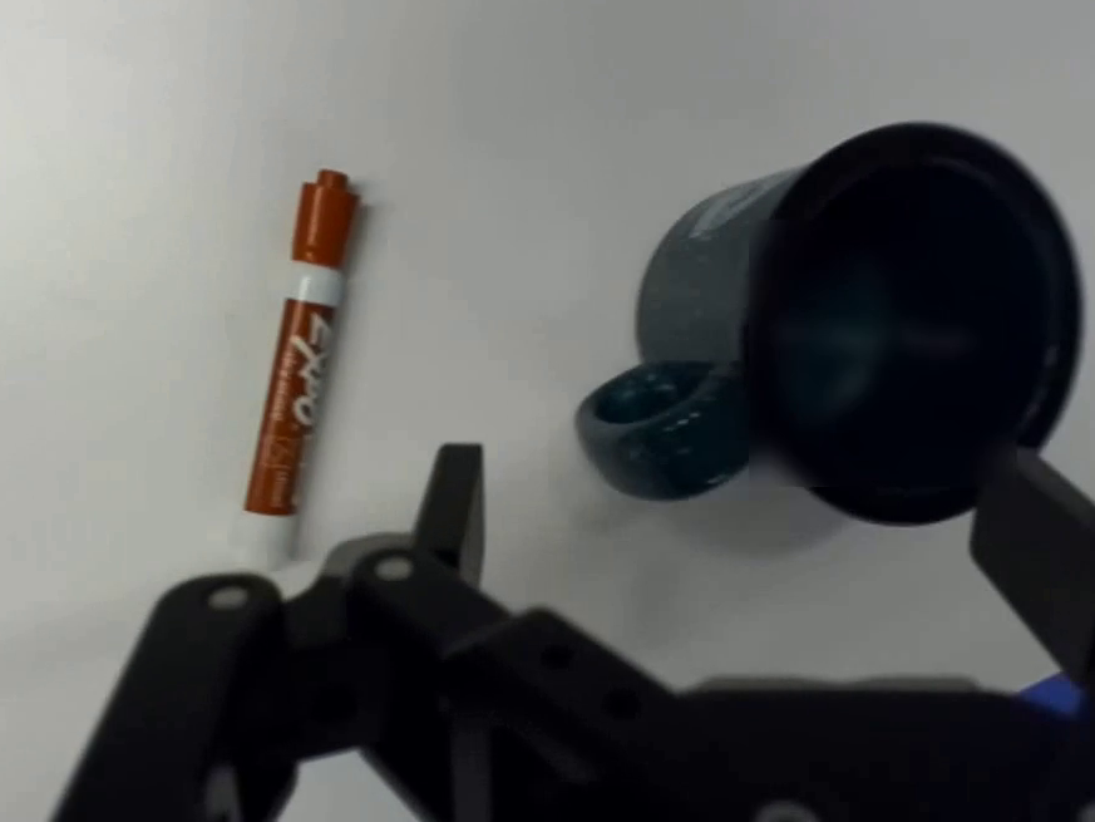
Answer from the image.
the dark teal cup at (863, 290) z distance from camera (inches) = 11.8
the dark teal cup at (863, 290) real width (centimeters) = 12.6
